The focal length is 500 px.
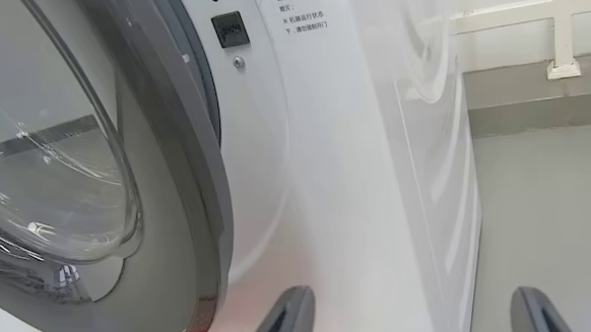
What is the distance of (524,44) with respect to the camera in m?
1.299

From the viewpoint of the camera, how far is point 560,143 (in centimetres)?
108.0

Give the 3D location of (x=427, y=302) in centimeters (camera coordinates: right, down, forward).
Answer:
(12.0, 12.6, 44.6)

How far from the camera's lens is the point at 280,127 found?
16.60 inches

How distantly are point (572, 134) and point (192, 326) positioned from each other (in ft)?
3.341

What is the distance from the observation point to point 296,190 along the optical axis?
43.0 cm

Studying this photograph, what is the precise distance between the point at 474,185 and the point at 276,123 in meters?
0.501

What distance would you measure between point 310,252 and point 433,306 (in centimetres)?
13.2

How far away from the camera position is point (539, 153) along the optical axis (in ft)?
3.531

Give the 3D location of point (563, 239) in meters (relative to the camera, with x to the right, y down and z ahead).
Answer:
(0.453, 0.118, 0.788)

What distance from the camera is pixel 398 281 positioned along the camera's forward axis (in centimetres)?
44.4

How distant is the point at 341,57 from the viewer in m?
0.361

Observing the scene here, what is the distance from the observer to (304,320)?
0.094m

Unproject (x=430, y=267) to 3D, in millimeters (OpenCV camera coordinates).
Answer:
(126, 95, 461)

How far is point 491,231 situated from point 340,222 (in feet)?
1.788

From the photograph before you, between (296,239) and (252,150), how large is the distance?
8.5 cm

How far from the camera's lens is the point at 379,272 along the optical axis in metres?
0.445
